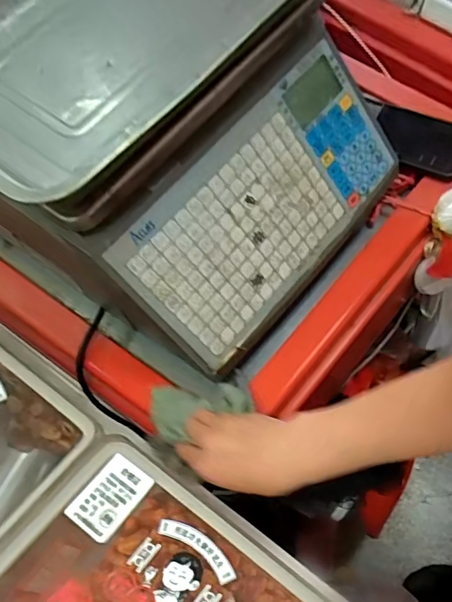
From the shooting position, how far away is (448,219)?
21.50 inches

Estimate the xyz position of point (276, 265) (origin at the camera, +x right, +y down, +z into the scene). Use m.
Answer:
(0.057, -0.026, 0.516)

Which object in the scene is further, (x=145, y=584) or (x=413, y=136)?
(x=413, y=136)

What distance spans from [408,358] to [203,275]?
426 millimetres

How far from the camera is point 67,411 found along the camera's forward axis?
0.426 metres

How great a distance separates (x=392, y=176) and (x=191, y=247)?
0.842ft

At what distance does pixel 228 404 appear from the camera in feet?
1.578

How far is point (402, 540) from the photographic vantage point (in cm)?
103.7

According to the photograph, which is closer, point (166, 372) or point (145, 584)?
point (145, 584)

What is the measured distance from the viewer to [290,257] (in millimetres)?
523

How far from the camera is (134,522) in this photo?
45.8 centimetres

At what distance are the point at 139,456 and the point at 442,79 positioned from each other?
604mm

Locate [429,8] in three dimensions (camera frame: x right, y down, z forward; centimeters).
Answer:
(26.3, -33.9, 68.9)

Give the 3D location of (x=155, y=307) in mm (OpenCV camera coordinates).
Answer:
(-55, 16, 468)

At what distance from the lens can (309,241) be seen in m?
0.531

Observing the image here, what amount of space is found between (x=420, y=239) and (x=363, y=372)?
0.746ft

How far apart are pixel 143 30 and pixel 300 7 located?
0.477 ft

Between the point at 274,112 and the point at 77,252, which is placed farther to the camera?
the point at 274,112

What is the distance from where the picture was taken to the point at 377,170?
0.566 m

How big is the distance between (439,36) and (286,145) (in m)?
0.317

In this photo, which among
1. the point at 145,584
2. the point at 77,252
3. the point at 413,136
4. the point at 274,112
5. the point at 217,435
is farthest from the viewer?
the point at 413,136

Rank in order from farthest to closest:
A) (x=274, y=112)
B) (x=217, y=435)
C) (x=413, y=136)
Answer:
(x=413, y=136) → (x=274, y=112) → (x=217, y=435)

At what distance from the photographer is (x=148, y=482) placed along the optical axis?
1.255 ft
